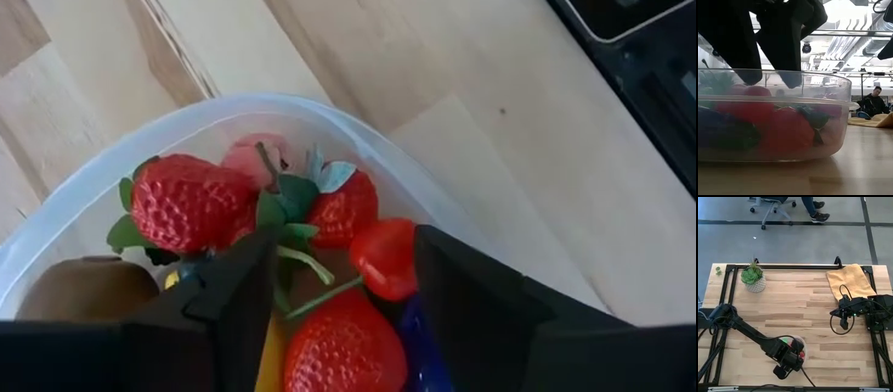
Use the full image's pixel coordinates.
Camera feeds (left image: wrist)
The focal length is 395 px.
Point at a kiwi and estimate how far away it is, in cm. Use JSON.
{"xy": [79, 295], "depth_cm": 12.3}
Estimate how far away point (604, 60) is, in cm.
14.3
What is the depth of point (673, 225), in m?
0.140
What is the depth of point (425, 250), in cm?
9.7
